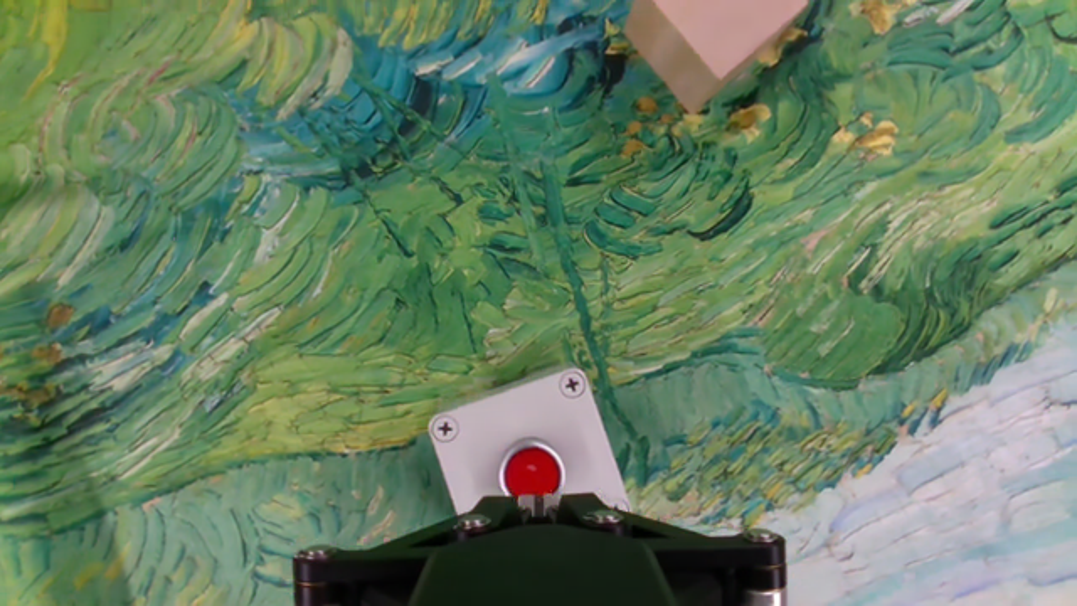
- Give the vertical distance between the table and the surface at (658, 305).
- 0.0 centimetres
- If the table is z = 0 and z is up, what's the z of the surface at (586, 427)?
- 7.6 centimetres
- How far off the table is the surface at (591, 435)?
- 7.7 centimetres
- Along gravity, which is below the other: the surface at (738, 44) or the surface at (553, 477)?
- The surface at (738, 44)
